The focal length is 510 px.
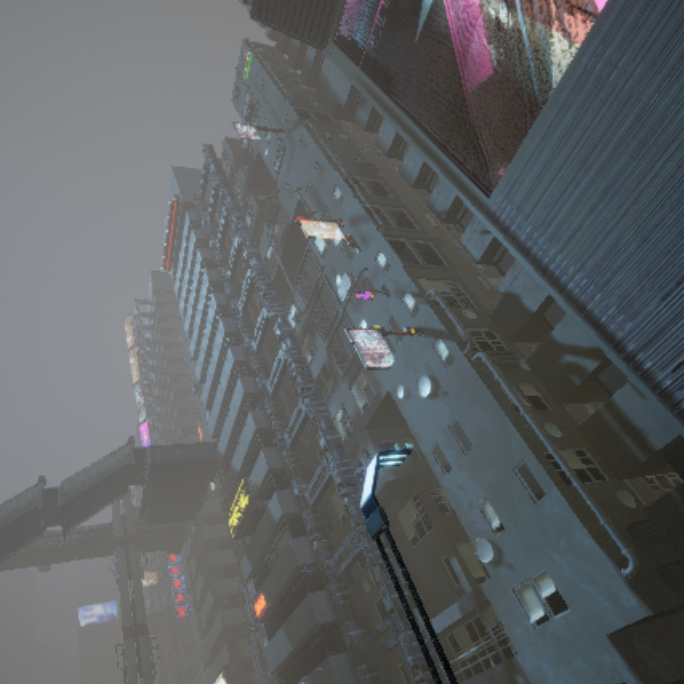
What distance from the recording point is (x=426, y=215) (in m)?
32.9

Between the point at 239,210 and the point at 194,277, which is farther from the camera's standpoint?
the point at 194,277

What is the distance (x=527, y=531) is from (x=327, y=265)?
17.7 metres

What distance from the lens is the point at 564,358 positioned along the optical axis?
18168 millimetres

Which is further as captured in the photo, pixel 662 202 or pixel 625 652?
pixel 625 652

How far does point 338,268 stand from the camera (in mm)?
28468

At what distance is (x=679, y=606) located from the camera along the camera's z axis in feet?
47.6

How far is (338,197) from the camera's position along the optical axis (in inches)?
1132

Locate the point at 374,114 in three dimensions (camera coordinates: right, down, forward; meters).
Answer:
(1.43, -11.80, 29.10)

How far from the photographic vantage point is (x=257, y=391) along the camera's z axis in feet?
110

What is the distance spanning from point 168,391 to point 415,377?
2087 inches

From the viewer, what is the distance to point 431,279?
934 inches

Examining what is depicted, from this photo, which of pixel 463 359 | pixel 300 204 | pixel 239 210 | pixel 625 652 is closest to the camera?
pixel 625 652

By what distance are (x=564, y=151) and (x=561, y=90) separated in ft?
5.26

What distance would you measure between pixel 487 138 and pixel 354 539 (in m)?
30.3

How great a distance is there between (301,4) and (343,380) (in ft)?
59.7

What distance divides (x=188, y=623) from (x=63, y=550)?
97.4ft

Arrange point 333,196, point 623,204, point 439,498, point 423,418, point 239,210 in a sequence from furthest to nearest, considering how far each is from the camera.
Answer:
1. point 239,210
2. point 333,196
3. point 439,498
4. point 423,418
5. point 623,204

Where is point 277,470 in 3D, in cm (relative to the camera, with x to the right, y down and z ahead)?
(-390, 772, 2972)

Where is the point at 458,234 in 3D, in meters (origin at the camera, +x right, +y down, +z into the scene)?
(6.57, -6.05, 32.12)

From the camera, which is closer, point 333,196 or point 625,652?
point 625,652

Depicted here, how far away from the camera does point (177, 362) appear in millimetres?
68028

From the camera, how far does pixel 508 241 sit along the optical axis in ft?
53.7
